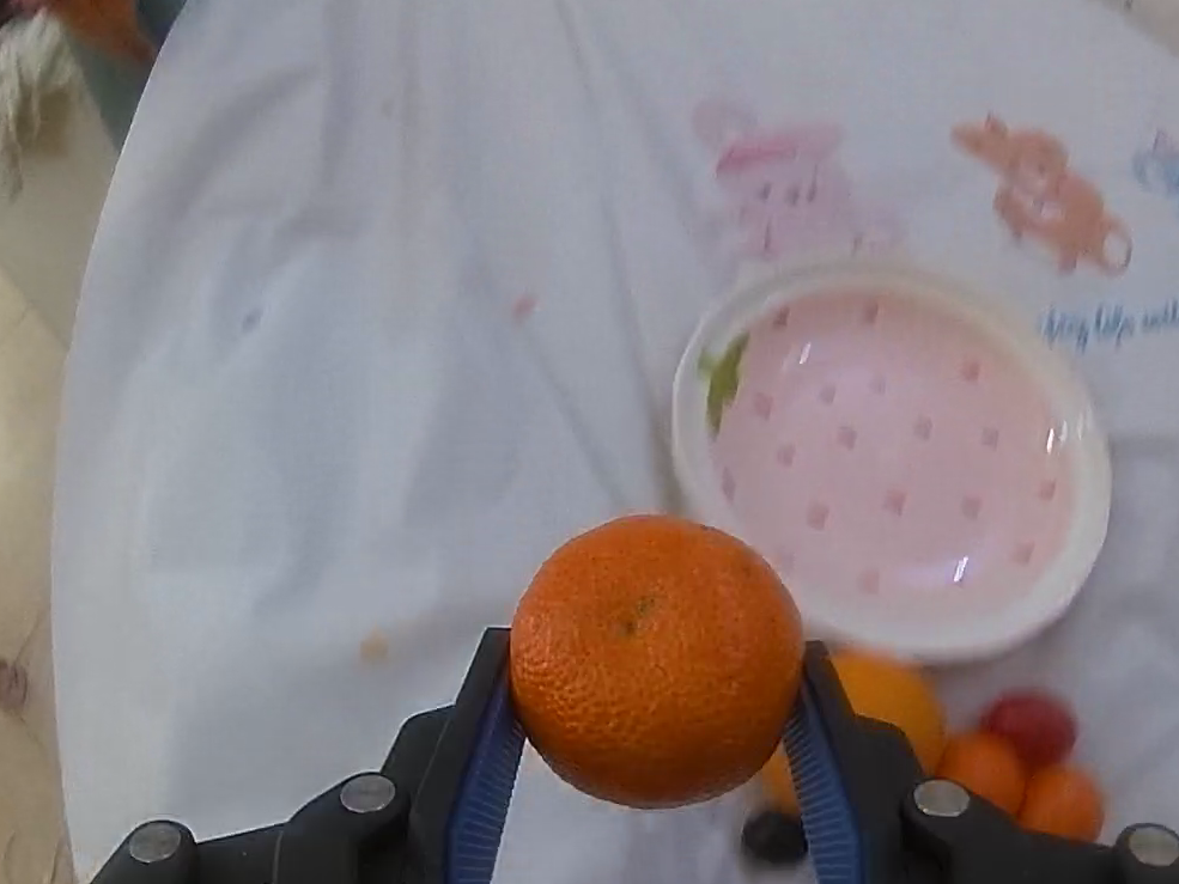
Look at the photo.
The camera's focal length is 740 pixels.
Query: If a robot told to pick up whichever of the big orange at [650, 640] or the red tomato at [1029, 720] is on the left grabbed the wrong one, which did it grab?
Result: the red tomato
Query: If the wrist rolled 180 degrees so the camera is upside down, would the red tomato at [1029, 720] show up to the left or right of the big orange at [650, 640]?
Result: left
